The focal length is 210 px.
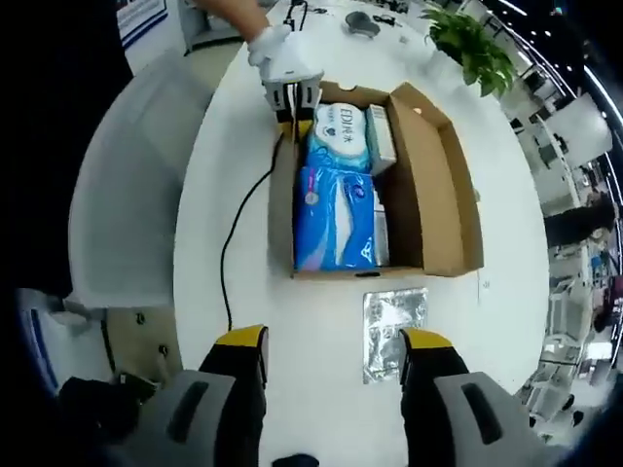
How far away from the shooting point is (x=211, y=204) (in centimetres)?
27.0

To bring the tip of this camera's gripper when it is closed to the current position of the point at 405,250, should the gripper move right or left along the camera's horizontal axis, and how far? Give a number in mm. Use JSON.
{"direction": "right", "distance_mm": 90}

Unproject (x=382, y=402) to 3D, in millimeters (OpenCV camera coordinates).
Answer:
(94, 289, 266)

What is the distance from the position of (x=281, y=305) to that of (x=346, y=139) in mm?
247

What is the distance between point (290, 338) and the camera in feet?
0.855

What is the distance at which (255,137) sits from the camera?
11.91 inches

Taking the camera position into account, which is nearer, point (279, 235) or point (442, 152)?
point (279, 235)

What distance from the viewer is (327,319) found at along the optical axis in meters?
0.276

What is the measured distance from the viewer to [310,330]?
0.880ft

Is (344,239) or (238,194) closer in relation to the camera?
(344,239)

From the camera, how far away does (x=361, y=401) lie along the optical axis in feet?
0.853

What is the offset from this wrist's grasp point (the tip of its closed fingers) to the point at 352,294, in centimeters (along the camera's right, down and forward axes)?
(2.5, 2.7, 16.2)

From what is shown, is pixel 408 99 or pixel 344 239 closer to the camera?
pixel 344 239

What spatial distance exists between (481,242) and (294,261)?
30.1cm

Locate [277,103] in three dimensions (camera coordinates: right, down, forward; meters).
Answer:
(-0.072, -0.191, 0.241)

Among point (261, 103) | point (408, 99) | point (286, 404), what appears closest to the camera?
point (286, 404)

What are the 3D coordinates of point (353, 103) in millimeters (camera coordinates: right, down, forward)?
(43, -227, 292)

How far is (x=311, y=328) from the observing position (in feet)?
0.883

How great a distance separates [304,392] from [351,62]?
2.402ft

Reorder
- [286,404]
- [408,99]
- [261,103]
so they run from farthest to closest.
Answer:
1. [261,103]
2. [408,99]
3. [286,404]

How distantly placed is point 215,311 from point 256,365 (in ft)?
0.722

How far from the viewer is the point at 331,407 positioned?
0.249 meters

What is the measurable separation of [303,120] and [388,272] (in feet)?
0.805

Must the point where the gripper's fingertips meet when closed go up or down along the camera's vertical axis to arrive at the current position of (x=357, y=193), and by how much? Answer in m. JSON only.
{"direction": "up", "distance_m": 0.113}

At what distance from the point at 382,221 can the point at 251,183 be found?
0.659 feet

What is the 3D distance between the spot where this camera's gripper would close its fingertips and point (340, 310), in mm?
162

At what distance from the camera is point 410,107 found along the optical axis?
11.67 inches
